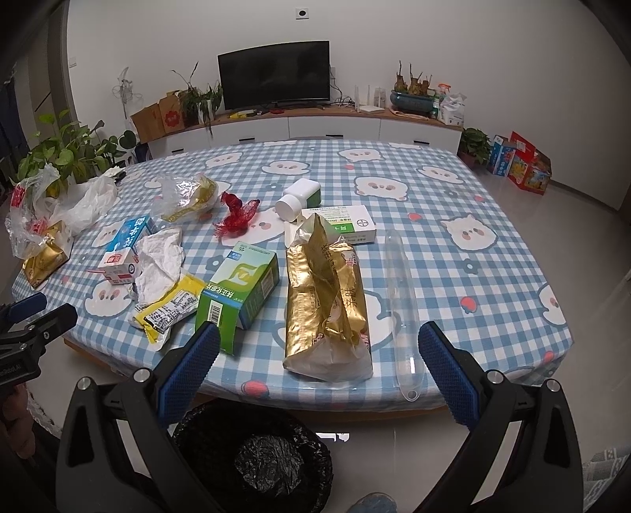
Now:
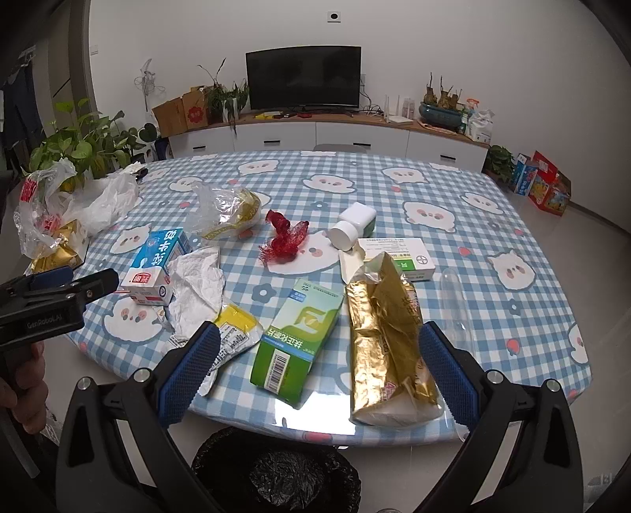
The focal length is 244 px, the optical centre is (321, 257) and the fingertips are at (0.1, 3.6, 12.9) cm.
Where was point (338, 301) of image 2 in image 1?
[269, 257]
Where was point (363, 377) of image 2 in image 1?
[295, 329]
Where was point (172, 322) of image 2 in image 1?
[137, 293]
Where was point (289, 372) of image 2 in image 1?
[222, 320]
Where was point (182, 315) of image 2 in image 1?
[146, 286]
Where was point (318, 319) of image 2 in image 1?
[249, 273]
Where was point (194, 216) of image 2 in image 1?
[159, 203]
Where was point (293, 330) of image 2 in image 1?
[227, 283]
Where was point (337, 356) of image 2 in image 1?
[276, 312]
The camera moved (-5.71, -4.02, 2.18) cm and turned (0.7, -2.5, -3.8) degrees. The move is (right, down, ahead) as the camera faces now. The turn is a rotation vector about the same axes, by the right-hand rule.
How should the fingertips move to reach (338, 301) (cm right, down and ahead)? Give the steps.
In image 1: (269, 257)
Lens distortion: small
Without the rotation = (269, 257) rotated by (-0.7, 2.5, 3.8) degrees = (280, 257)
Shift in x = 280 − 338 = -58 px
Pixels from centre = 280 − 321 = -41 px
Depth = (focal length × move right − pixels from centre × move ahead) ÷ shift = (244 × (-5.71) − (-41) × 2.18) ÷ (-58) = (-1393.24 − (-89.38)) ÷ (-58) = -1303.86 ÷ (-58) = 22.5 cm
Right of the camera = (x − centre x) × depth ÷ focal length = (338 − 321) × 22.5 ÷ 244 = 1.6 cm
Down from the camera = (y − centre y) × depth ÷ focal length = (301 − 257) × 22.5 ÷ 244 = 4.1 cm
From the fingertips = (right, down, depth) − fingertips = (1.6, 4.1, 22.5) − (0.1, 3.6, 12.9) = (1.5, 0.5, 9.6) cm
Would the fingertips close on that exact spot? no
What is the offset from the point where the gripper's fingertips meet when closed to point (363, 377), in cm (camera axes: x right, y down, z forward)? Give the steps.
In image 1: (295, 329)
Lens distortion: too large to triangulate
Depth by eye ≈ 20.1 cm
Right of the camera ≈ 3.8 cm
Down from the camera ≈ 11.0 cm
From the fingertips = (right, down, depth) − fingertips = (3.8, 11.0, 20.1) − (0.1, 3.6, 12.9) = (3.7, 7.4, 7.2) cm
Would the fingertips close on that exact spot? no
